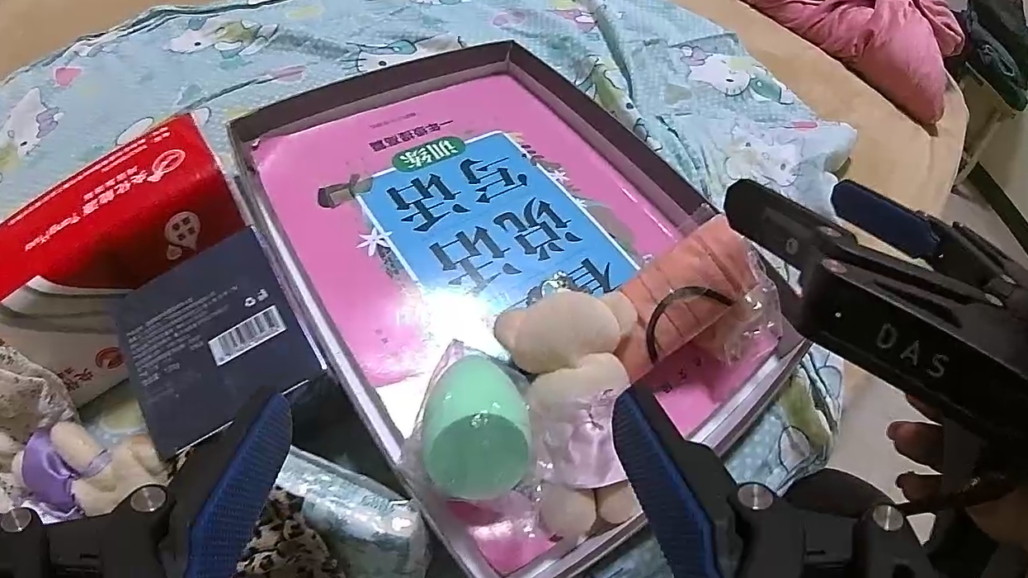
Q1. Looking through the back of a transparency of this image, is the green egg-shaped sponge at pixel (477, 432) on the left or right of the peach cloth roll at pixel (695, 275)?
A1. Right

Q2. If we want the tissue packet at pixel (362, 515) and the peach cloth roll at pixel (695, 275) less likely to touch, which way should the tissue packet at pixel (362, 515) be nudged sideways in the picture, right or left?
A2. Left

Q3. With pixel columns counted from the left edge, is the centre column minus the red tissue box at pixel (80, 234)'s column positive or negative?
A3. Positive

